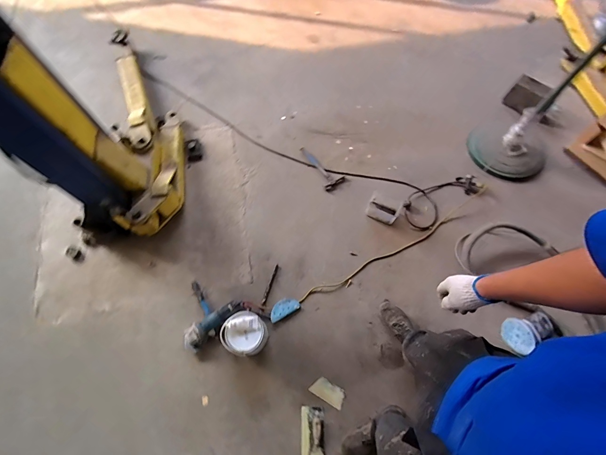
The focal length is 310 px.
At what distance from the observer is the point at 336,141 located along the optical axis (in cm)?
165.0

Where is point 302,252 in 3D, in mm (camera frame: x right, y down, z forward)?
(-3, 116, 1434)

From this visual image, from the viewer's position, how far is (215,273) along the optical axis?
1.38m

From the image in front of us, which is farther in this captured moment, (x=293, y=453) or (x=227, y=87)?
(x=227, y=87)

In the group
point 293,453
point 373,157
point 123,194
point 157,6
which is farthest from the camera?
point 157,6

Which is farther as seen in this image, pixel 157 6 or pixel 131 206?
pixel 157 6

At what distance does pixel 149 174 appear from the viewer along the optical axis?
148.4 centimetres

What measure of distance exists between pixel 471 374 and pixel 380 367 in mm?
761

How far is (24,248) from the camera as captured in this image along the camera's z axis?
4.755ft

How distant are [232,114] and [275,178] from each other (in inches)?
18.67

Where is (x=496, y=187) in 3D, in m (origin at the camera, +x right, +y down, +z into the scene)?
(0.995, -0.207, 1.568)

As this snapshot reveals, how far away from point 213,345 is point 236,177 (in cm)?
82.3

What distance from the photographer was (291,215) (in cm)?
150.2

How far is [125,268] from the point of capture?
1.44 metres

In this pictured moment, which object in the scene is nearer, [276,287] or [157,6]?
[276,287]

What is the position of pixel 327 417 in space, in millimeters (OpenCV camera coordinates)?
(95, 739, 1191)

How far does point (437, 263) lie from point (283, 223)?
2.453 feet

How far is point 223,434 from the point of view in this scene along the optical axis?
3.854 ft

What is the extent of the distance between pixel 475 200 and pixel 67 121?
1.76 meters

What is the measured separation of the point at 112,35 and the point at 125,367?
1965 millimetres

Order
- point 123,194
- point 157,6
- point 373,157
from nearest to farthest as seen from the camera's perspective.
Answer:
point 123,194 → point 373,157 → point 157,6

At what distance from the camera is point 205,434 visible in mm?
1174

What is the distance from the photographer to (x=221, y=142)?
5.505ft
